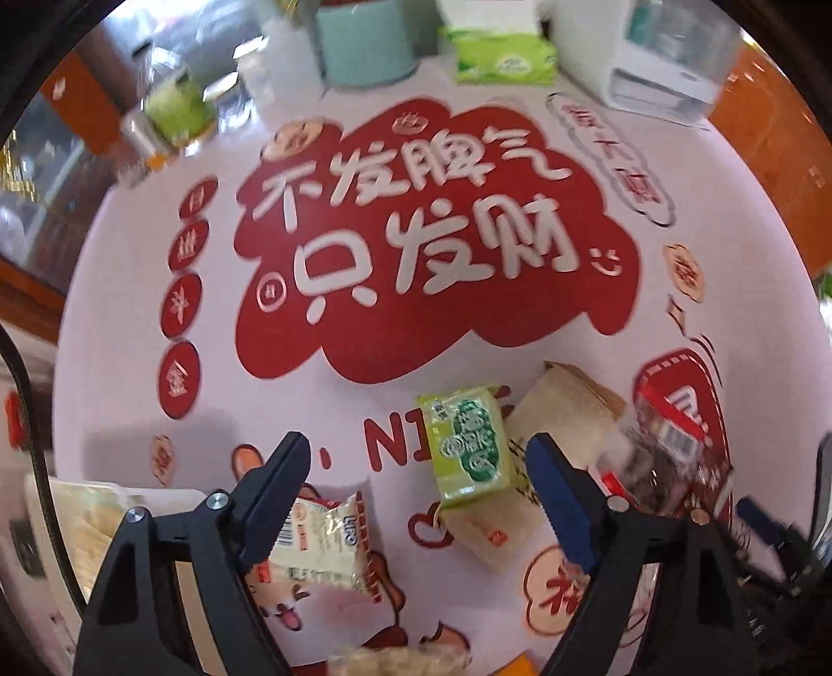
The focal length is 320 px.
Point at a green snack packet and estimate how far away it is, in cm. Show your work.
Pixel: (468, 447)
Endpoints: (431, 453), (506, 437)
Apparent span = sqrt((506 - 431)^2 + (453 - 437)^2) = 77 px
True span: about 3.9 cm
Depth = focal length * true span / apparent span = 320 * 3.9 / 77 = 16.2 cm
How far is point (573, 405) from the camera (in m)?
0.17
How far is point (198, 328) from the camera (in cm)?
21.2
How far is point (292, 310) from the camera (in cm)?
20.9
